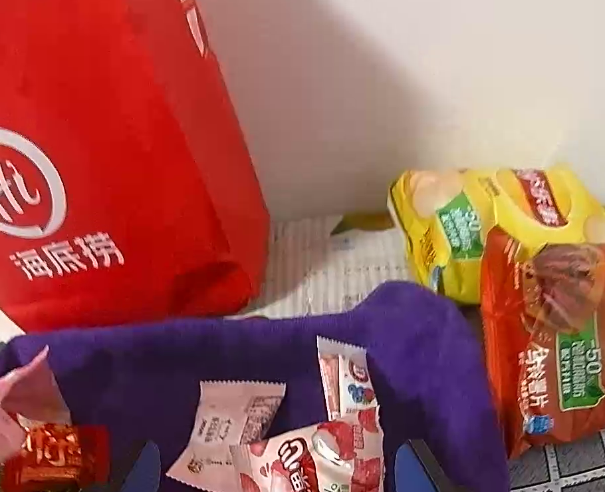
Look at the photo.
**Question:** Judging from the image, how far is point (491, 249) from the red paper bag located at (58, 152) in inches? Answer in a sentence.
**Answer:** My estimate is 10 inches.

**Question:** How far away from the viewer does point (491, 249) sit in inches? Tell me briefly.
**Answer:** Close to 9 inches.

**Question:** Camera-wise, the red paper bag located at (58, 152) or point (384, 398), which is closer? Tell me briefly.
**Answer:** The red paper bag located at (58, 152).

**Question:** From point (190, 475), how far is point (221, 310) in inches? Tell me briefly.
**Answer:** Roughly 5 inches in a straight line.

